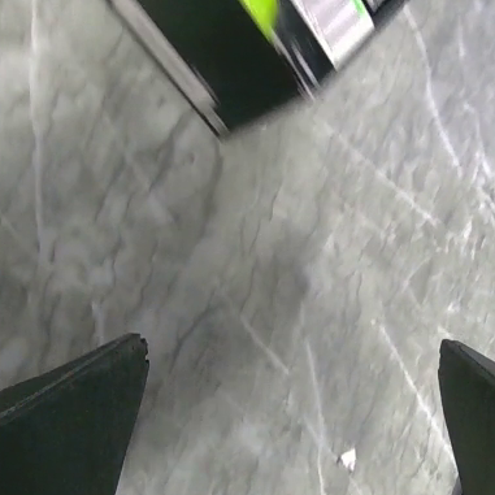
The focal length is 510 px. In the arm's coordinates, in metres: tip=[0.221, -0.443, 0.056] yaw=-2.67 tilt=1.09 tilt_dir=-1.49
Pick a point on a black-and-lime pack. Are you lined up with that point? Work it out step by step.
Black-and-lime pack: pixel (244, 42)
Spot straight below the gripper: (230, 345)
Gap right in the picture ≈ -0.022 m (measured in the arm's xy plane; from this camera angle, the point appears right of the landing spot)
Gap up in the picture ≈ 0.082 m
Picture right, in the arm's axes = (cos(yaw), sin(yaw)) = (cos(-2.67), sin(-2.67)) = (-0.891, -0.454)
Picture up, in the arm's axes = (-sin(yaw), cos(yaw)) = (0.454, -0.891)
Move = gap right × picture right + gap up × picture up = -0.022 × (-0.891, -0.454) + 0.082 × (0.454, -0.891) = (0.057, -0.063) m
Goal = tip + move = (0.221, -0.443) + (0.057, -0.063) = (0.278, -0.506) m
Length of the move = √(0.057² + (-0.063)²) = 0.085 m
Lined up (within 0.02 m)? 0.085 ≥ 0.02, so no
